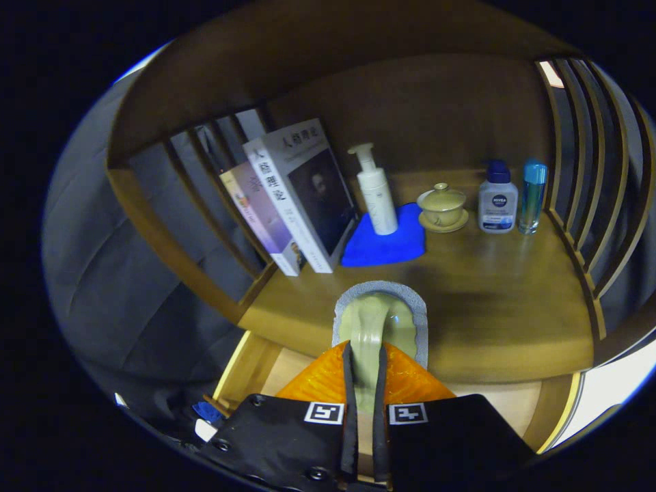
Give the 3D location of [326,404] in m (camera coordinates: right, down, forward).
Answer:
(-0.004, 0.066, 0.062)

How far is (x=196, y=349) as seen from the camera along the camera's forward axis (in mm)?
718

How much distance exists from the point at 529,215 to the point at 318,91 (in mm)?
442

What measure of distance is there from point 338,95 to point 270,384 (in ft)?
2.062

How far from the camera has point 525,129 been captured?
201mm

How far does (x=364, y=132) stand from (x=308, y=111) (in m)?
0.124

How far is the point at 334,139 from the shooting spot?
38.4 cm

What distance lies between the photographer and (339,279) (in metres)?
0.349

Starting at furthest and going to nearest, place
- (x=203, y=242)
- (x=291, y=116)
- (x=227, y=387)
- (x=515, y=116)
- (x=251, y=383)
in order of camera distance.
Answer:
(x=203, y=242)
(x=291, y=116)
(x=251, y=383)
(x=227, y=387)
(x=515, y=116)

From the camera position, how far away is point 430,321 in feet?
0.751

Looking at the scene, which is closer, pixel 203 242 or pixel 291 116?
pixel 291 116

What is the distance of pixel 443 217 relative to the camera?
312 millimetres

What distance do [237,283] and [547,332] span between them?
3.131 ft

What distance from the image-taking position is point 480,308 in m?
0.211

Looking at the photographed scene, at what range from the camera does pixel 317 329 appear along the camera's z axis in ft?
0.940

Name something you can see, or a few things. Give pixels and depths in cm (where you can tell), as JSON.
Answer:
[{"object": "open drawer", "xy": [515, 403]}, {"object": "brown wooden countertop", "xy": [508, 301], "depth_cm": 19.8}]

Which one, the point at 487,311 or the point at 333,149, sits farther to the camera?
the point at 333,149

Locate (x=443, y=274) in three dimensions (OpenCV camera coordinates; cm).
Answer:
(15.7, 4.5, 27.6)
